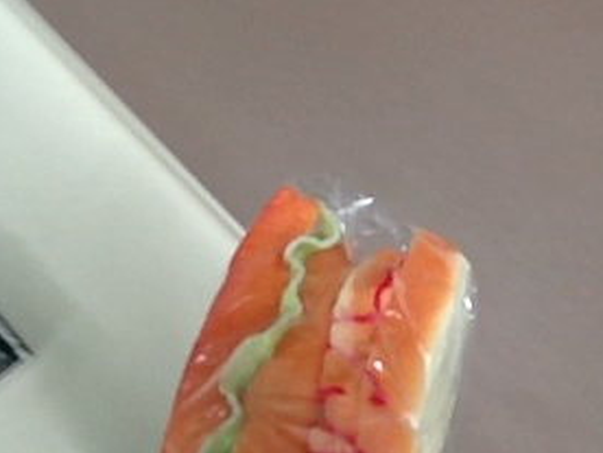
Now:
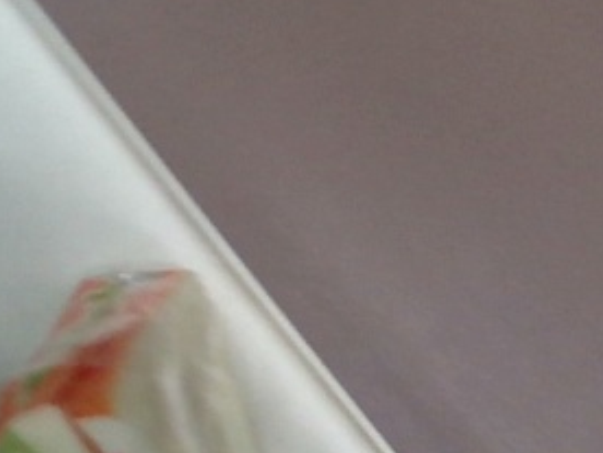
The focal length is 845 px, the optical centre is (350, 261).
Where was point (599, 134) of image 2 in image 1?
out of view
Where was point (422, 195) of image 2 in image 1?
[266, 54]
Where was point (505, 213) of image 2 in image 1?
[330, 62]
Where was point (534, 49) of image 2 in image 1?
out of view
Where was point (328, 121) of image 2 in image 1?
[190, 4]
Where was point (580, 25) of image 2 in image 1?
out of view
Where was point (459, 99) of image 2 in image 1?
out of view
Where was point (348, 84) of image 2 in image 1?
out of view
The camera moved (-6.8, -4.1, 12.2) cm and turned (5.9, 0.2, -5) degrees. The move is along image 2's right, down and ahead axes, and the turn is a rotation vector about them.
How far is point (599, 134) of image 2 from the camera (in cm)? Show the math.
Same point in image 1: out of view, so can't triangulate
Depth ≈ 34.9 cm
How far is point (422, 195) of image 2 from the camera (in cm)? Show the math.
Same point in image 1: (266, 54)
Lens distortion: small
Without the rotation = (266, 54) rotated by (-5.9, -0.2, 5) degrees = (279, 138)
Shift in x = 279 − 422 = -143 px
Pixels from centre = 279 − 350 = -71 px
Depth = (focal length × move right − pixels from centre × move ahead) ÷ shift = (845 × (-6.8) − (-71) × 12.2) ÷ (-143) = (-5746 − (-866.2)) ÷ (-143) = -4879.8 ÷ (-143) = 34.1 cm
